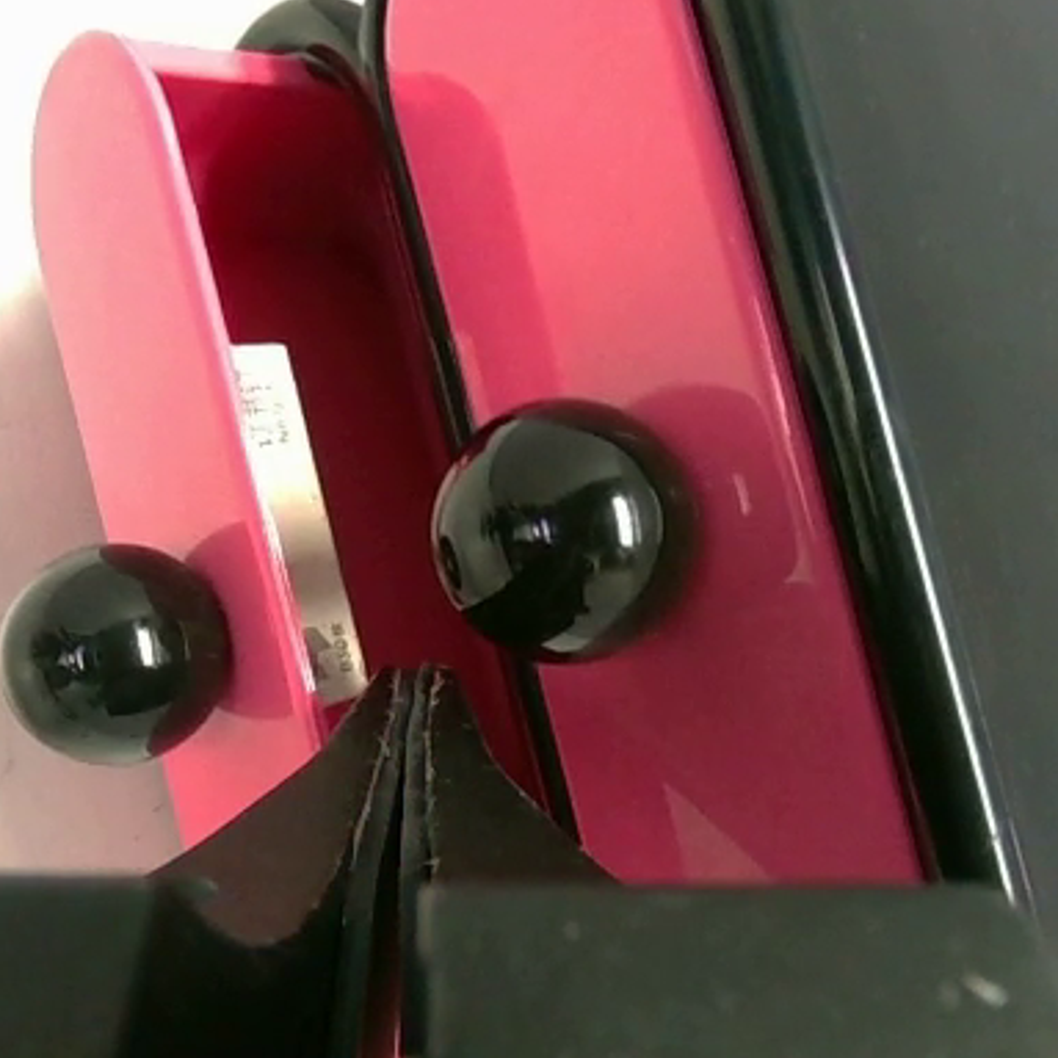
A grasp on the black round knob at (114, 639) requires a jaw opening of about 0.030 meters.
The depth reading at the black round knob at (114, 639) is 0.142 meters.
